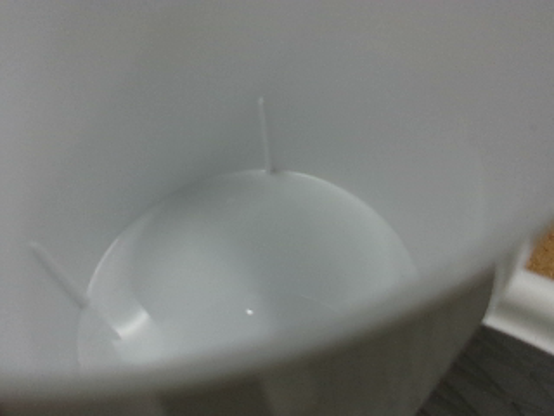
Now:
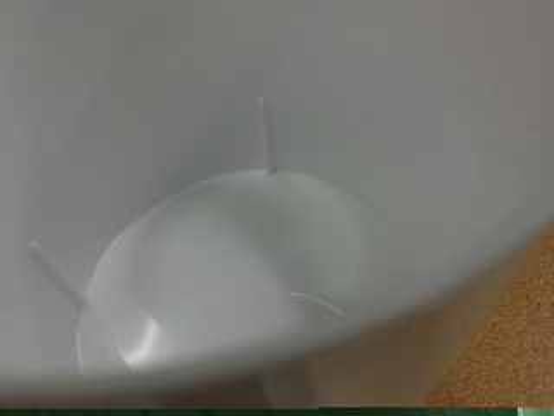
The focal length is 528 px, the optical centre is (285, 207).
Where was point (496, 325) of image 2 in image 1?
out of view
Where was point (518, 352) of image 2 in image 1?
out of view
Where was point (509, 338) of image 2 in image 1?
out of view
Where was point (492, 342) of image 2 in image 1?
out of view
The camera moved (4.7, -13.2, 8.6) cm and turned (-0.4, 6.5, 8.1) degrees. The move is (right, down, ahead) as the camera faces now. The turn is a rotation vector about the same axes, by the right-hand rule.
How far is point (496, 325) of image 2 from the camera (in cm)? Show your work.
In image 1: out of view, so can't triangulate
Depth ≈ 37.5 cm
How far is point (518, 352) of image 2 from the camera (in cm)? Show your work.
In image 1: out of view, so can't triangulate
Depth ≈ 36.1 cm
